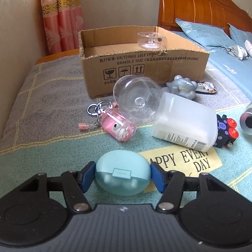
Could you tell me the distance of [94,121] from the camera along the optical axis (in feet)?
0.686

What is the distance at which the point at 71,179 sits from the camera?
85 mm

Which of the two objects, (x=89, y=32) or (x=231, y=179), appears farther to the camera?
(x=89, y=32)

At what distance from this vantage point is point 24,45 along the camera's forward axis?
1.021 ft

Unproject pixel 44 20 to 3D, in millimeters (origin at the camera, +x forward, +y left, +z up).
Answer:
(427, 352, 465)

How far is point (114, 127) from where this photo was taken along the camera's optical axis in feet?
0.577

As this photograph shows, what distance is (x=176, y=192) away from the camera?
2.70 inches

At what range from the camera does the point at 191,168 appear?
163 millimetres

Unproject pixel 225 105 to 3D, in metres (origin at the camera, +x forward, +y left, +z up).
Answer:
(0.248, -0.209, 0.045)

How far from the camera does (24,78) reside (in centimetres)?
31.7

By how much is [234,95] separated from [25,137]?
439 millimetres

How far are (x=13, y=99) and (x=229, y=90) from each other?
513 mm

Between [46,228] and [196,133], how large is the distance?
0.539 feet

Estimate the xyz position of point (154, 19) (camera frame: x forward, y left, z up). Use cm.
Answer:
(110.5, -28.4, 104.3)

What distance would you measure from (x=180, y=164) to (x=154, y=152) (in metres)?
0.037

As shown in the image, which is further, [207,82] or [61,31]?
[61,31]

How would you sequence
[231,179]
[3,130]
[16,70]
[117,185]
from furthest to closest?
[16,70] → [3,130] → [231,179] → [117,185]

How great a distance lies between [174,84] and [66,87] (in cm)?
19.8

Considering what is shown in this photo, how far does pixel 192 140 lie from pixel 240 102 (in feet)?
0.740

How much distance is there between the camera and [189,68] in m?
0.251

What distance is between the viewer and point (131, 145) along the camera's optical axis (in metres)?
0.184

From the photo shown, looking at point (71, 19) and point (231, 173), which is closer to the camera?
point (231, 173)

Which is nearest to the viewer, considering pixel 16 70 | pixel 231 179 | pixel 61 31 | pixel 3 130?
pixel 231 179
